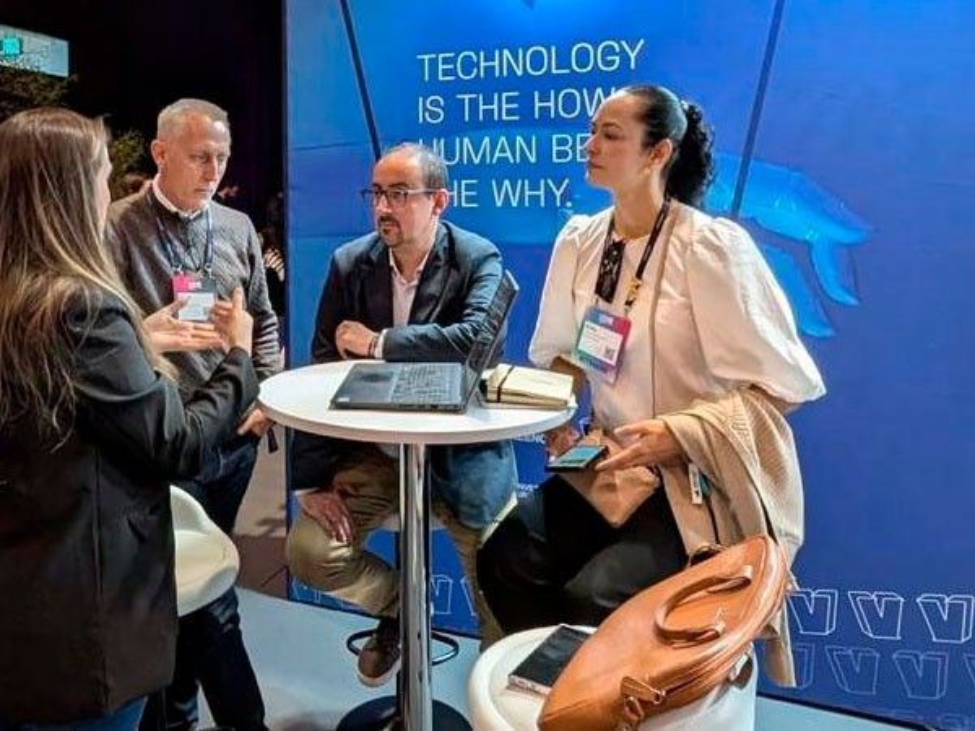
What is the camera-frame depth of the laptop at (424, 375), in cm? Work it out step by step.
Edges: (331, 406), (517, 287)
Physical size parallel to the image plane: about 40.9 cm
Size in pixels = sqrt((517 - 331)^2 + (406 - 287)^2) = 221 px
Focal length: about 990 px
Depth = focal length * physical size / size in pixels = 990 * 40.9 / 221 = 183.2 cm
